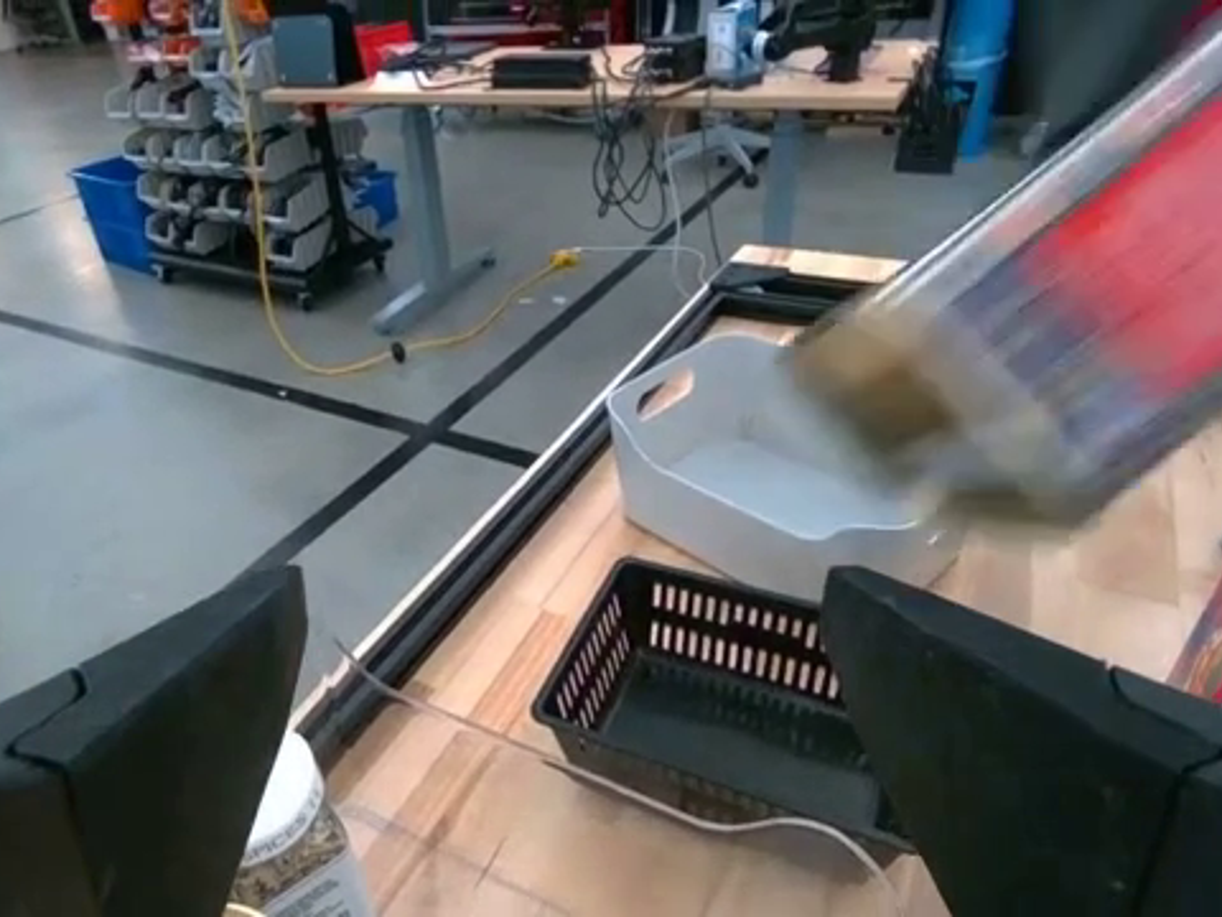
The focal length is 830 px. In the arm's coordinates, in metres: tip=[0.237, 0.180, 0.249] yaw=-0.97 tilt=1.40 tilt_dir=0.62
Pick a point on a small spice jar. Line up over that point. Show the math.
Small spice jar: at (299, 877)
Where the gripper would land: below the picture
Gap right in the picture ≈ -0.094 m
Gap up in the picture ≈ 0.079 m
Picture right, in the arm's axes = (cos(yaw), sin(yaw)) = (cos(-0.97), sin(-0.97)) = (0.565, -0.825)
Picture up, in the arm's axes = (-sin(yaw), cos(yaw)) = (0.825, 0.565)
Move = gap right × picture right + gap up × picture up = -0.094 × (0.565, -0.825) + 0.079 × (0.825, 0.565) = (0.012, 0.122) m
Goal = tip + move = (0.237, 0.180) + (0.012, 0.122) = (0.249, 0.302) m
Length of the move = √(0.012² + 0.122²) = 0.123 m
Already lined up (within 0.02 m)? 0.123 ≥ 0.02, so no
